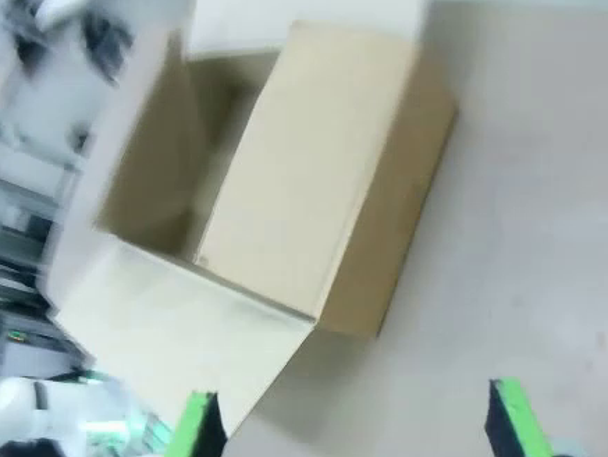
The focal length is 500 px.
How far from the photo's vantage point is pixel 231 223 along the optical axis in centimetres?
42.1

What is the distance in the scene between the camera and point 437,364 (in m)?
0.412

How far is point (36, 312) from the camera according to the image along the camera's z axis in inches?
87.07

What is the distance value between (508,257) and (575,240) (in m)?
0.060

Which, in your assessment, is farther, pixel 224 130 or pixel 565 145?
pixel 224 130

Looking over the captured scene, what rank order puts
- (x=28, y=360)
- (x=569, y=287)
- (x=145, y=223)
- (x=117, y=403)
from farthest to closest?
(x=28, y=360) > (x=117, y=403) > (x=145, y=223) > (x=569, y=287)

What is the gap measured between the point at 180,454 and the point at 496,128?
418 millimetres

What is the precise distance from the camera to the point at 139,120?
0.581 m

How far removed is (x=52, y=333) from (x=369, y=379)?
2.174 m

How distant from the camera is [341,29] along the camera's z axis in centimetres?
41.6

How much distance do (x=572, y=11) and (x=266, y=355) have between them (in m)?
0.435

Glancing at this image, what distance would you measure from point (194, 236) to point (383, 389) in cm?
34.4

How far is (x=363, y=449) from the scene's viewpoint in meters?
0.431

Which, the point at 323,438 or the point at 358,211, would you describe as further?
the point at 323,438

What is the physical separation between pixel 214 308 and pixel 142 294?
111mm

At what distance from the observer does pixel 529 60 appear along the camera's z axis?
1.431ft

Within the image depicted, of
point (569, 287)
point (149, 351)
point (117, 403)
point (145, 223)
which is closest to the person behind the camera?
point (569, 287)

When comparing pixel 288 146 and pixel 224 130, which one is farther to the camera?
pixel 224 130

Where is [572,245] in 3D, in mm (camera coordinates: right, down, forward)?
(217, 12, 367)

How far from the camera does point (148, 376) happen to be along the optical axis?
0.420 m

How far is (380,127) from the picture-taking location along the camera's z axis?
38.6cm

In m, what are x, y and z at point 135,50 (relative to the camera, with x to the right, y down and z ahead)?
(-0.359, -0.378, 0.984)

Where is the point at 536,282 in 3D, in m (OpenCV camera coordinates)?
(0.189, 0.042, 0.378)
